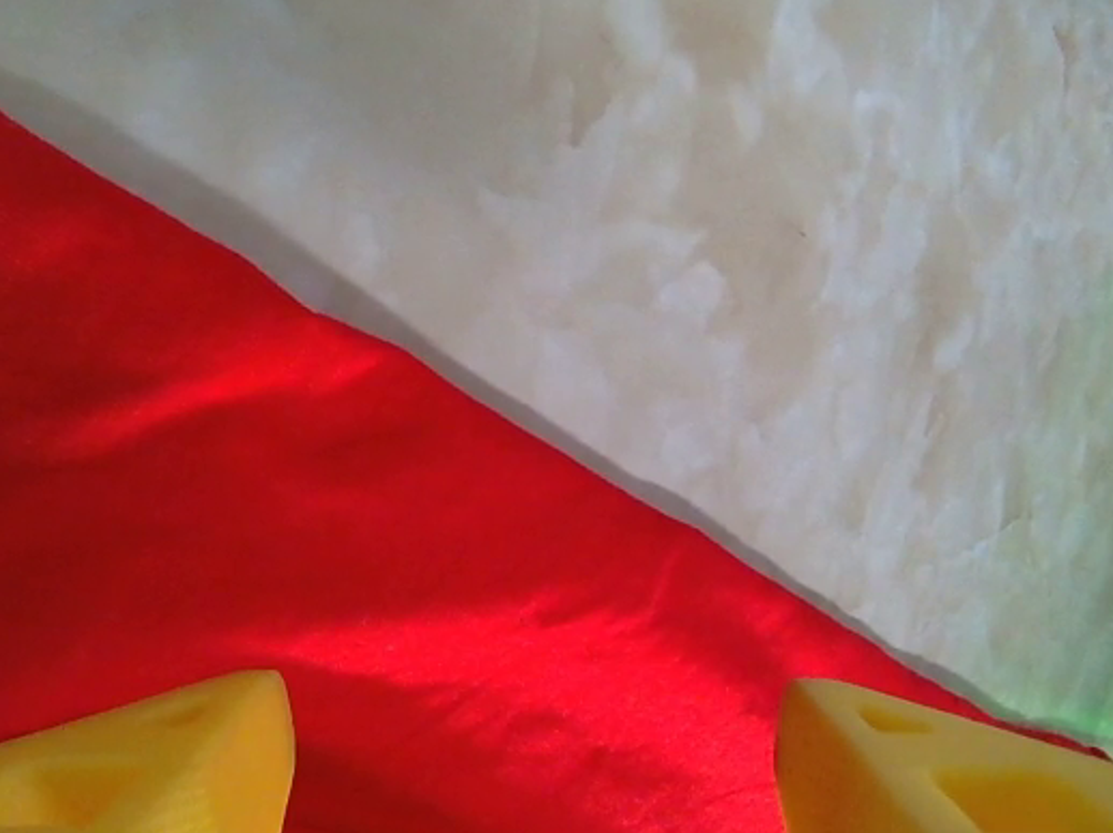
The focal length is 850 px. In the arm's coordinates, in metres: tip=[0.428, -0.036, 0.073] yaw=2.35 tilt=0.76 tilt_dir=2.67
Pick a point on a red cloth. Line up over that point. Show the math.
Red cloth: pixel (142, 479)
Where the gripper would land: (317, 574)
Gap right in the picture ≈ -0.024 m
Gap up in the picture ≈ 0.021 m
Picture right, in the arm's axes = (cos(yaw), sin(yaw)) = (cos(2.35), sin(2.35)) = (-0.703, 0.711)
Picture up, in the arm's axes = (-sin(yaw), cos(yaw)) = (-0.711, -0.703)
Move = gap right × picture right + gap up × picture up = -0.024 × (-0.703, 0.711) + 0.021 × (-0.711, -0.703) = (0.002, -0.032) m
Target = tip + move = (0.428, -0.036) + (0.002, -0.032) = (0.430, -0.068) m
Distance to move = √(0.002² + (-0.032)²) = 0.032 m
Lined up before moving (within 0.02 m)? 0.032 ≥ 0.02, so no
